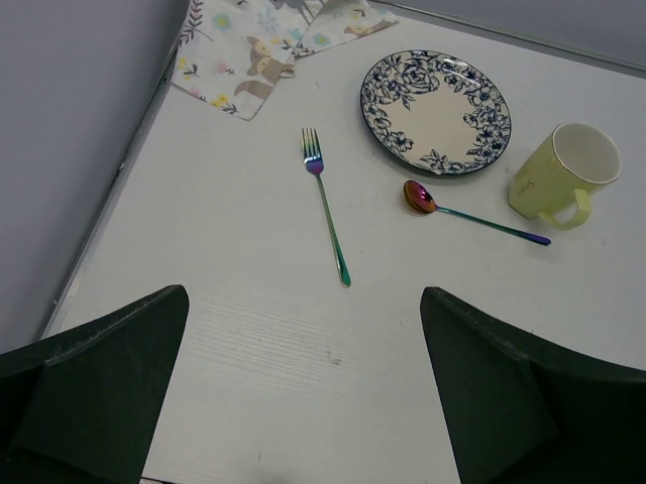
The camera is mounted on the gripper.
Compared with the fingertips, the iridescent spoon @ <420, 201> sits off to the side by 5 inches to the right.
Measured at the fingertips, my distance to the fork @ <313, 158> is 15 inches.
The iridescent spoon @ <420, 201> sits 19 inches from the camera.
